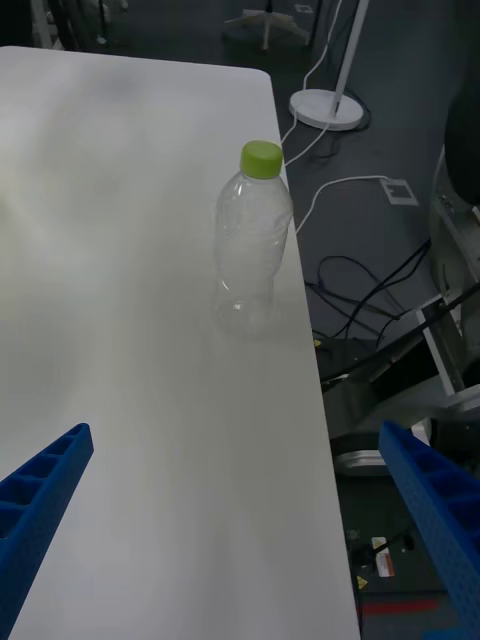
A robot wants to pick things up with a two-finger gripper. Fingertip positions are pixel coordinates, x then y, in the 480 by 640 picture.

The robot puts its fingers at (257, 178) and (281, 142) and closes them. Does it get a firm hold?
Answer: No

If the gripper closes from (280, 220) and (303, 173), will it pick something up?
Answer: No

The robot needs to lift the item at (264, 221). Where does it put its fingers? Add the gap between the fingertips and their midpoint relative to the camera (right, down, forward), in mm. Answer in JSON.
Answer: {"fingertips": [[207, 184], [306, 201]], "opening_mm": 78, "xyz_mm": [14, -100, 305]}

